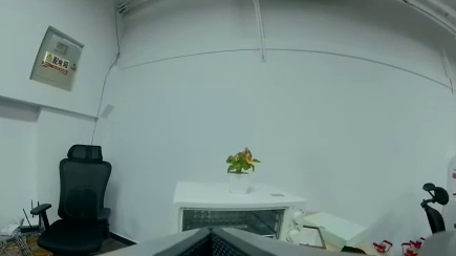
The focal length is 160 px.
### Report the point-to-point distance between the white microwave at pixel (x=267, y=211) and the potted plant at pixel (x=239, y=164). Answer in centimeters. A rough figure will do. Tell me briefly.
Around 21 centimeters, point to point.

